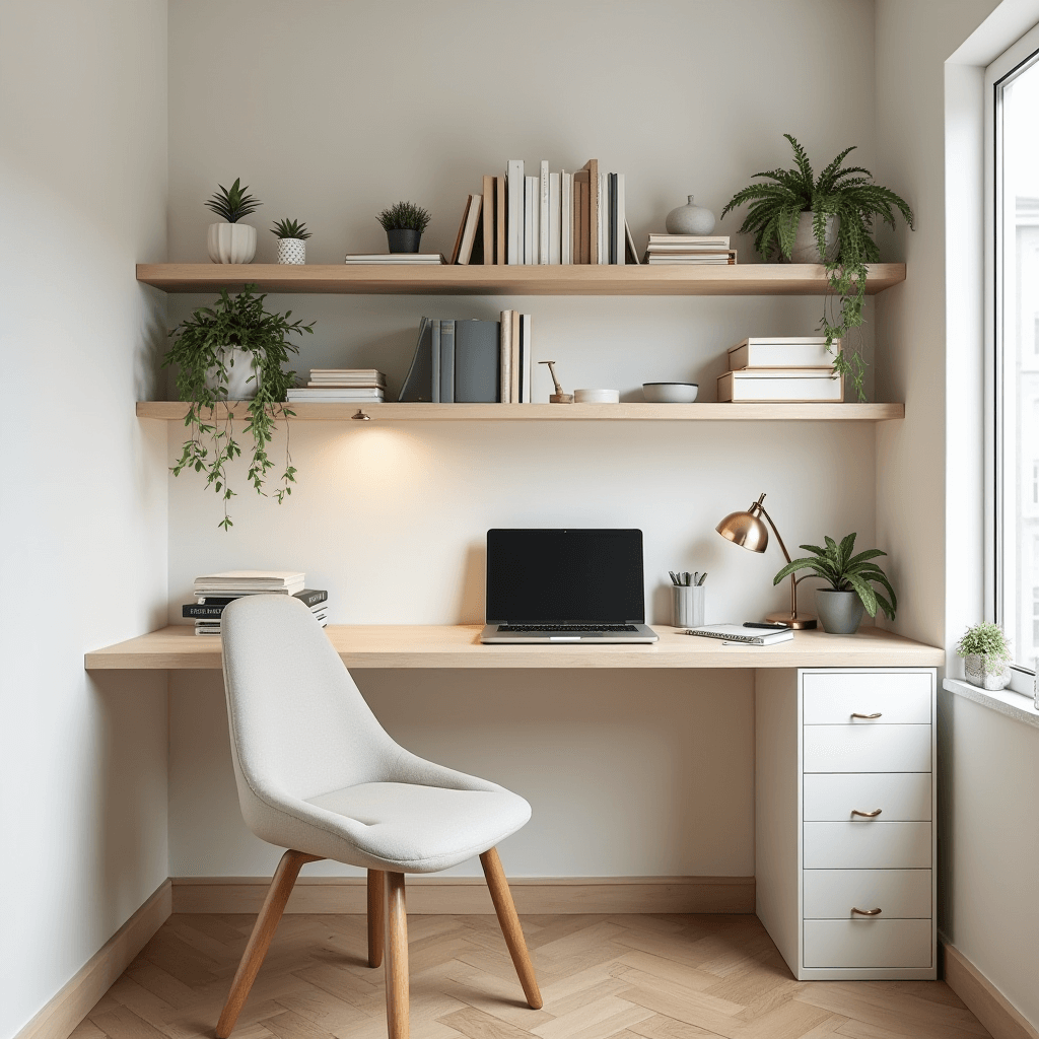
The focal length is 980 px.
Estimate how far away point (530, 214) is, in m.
2.68
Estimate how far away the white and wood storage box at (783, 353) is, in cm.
265.4
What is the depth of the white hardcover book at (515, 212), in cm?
267.6
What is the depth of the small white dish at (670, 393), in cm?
269.5
